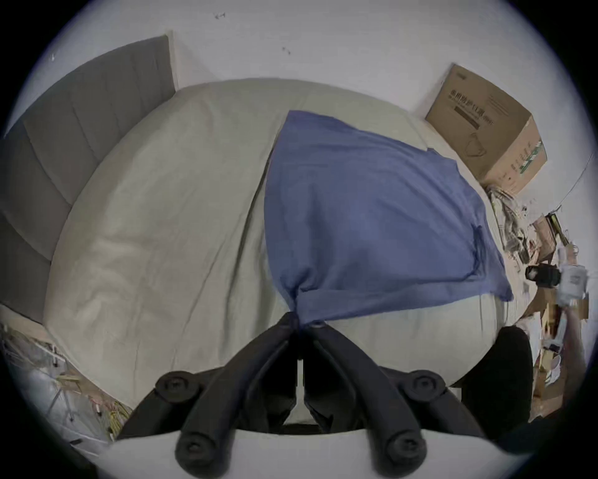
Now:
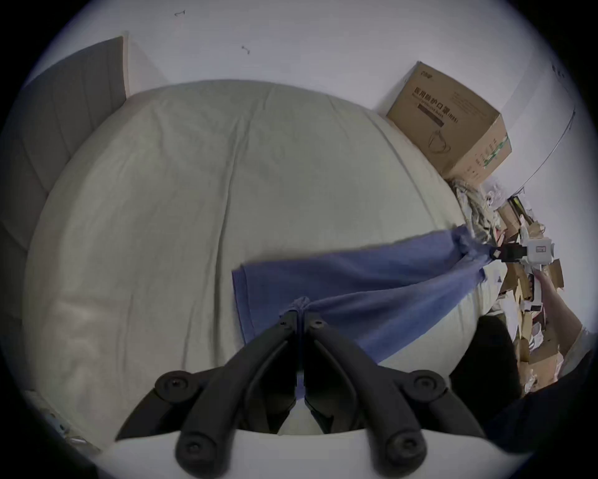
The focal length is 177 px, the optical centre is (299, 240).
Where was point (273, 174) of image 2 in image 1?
[306, 157]
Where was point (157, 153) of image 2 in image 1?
[206, 135]
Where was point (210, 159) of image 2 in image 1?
[252, 142]
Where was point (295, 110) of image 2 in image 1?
[332, 107]
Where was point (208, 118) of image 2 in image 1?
[253, 110]
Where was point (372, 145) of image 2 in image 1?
[406, 143]
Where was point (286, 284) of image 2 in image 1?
[304, 243]
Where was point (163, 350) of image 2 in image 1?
[184, 284]
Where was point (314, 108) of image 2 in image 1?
[351, 106]
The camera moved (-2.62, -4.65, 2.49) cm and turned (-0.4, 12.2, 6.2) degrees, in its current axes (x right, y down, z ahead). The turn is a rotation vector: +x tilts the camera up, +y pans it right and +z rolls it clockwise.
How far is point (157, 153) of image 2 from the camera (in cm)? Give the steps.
Same point in image 1: (206, 135)
Lens distortion: too large to triangulate
Estimated depth ≈ 24.2 cm
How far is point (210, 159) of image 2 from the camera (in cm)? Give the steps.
Same point in image 1: (252, 142)
Lens distortion: too large to triangulate
Estimated depth ≈ 26.5 cm
